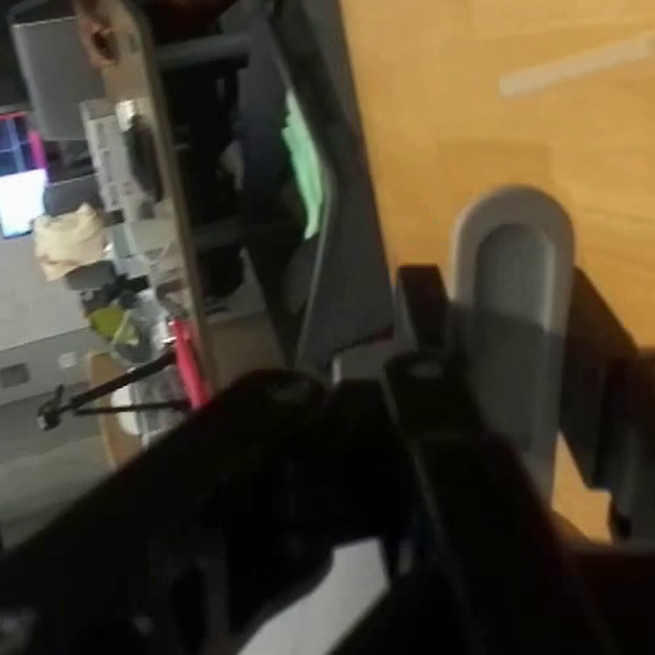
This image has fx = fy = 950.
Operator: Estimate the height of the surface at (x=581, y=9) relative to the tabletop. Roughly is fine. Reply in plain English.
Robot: It's 0cm up.
